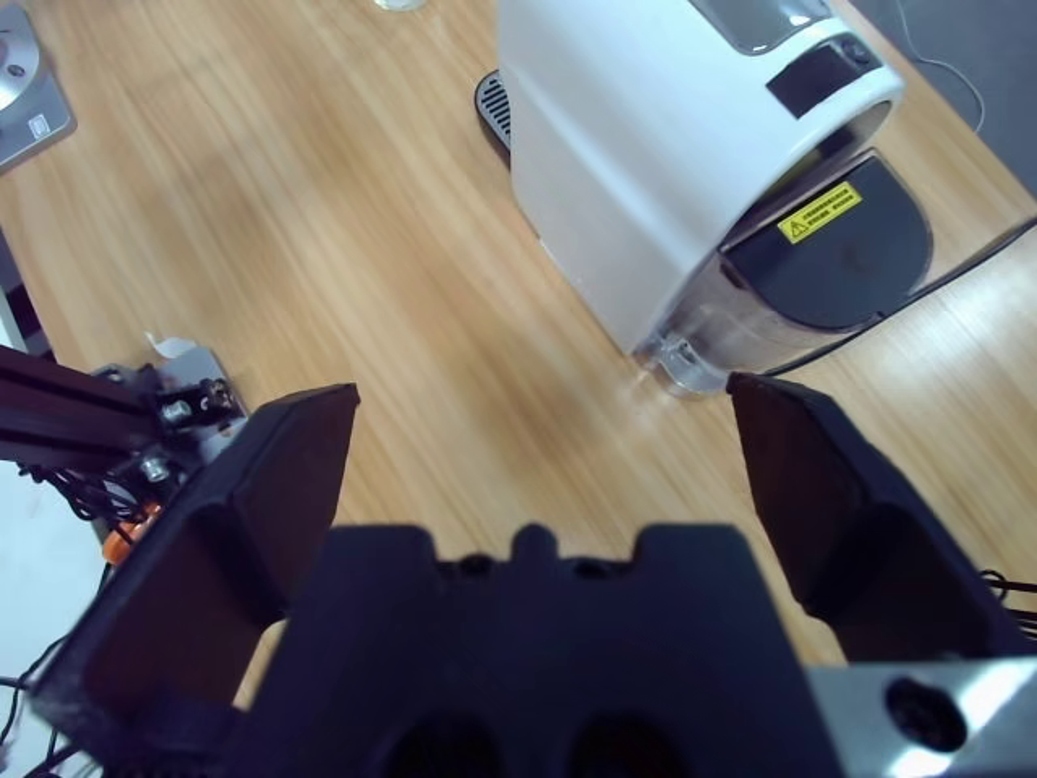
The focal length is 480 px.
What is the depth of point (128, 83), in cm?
42.2
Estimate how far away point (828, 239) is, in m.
0.228
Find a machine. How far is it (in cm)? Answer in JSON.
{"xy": [689, 154], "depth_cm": 21.2}
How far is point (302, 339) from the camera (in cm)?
38.0
